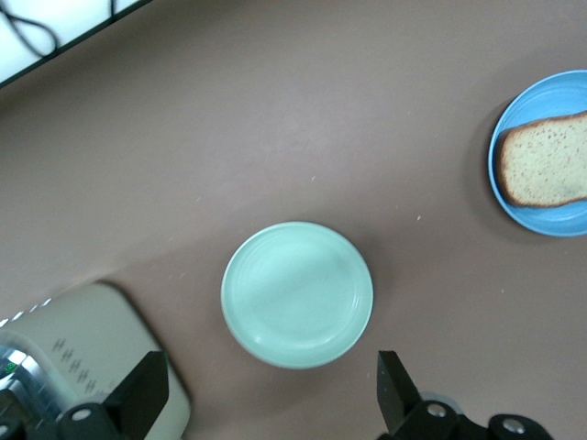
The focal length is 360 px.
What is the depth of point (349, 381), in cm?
50.7
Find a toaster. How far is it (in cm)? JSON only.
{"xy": [82, 349], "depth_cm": 37.5}
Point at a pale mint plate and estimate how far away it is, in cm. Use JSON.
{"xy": [298, 292], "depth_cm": 48.5}
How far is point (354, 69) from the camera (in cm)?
44.6
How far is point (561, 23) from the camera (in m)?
0.430
